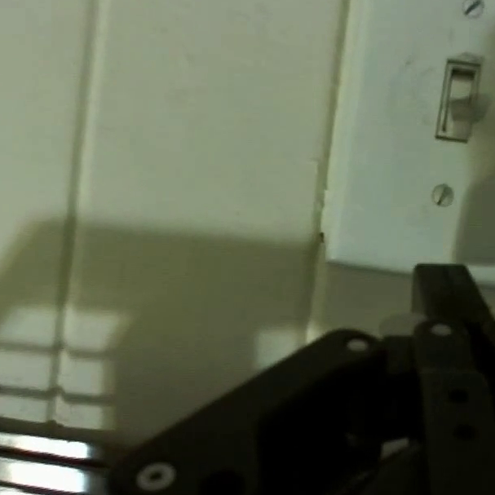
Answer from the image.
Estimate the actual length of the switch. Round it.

About 3cm

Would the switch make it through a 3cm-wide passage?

Yes

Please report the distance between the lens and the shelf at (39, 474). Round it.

About 20cm

